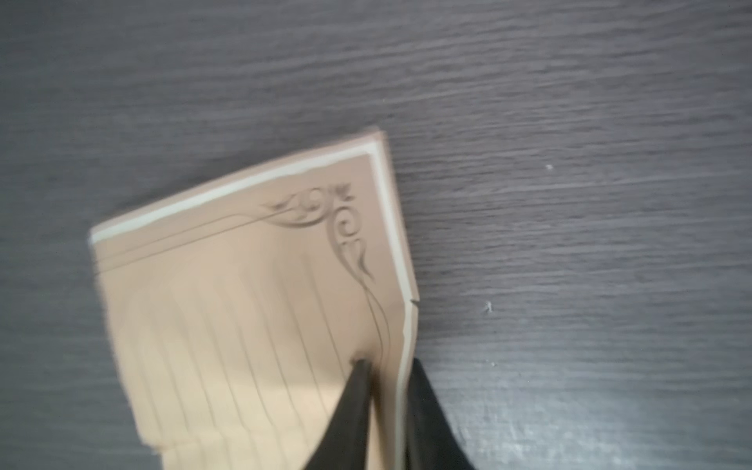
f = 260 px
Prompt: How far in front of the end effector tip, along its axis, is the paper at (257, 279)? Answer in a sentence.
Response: Looking down the gripper's axis, the fingertips are behind the paper by 14 millimetres.

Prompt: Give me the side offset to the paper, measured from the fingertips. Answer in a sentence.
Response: The sideways correction needed to align the end effector with the paper is 46 millimetres to the left.

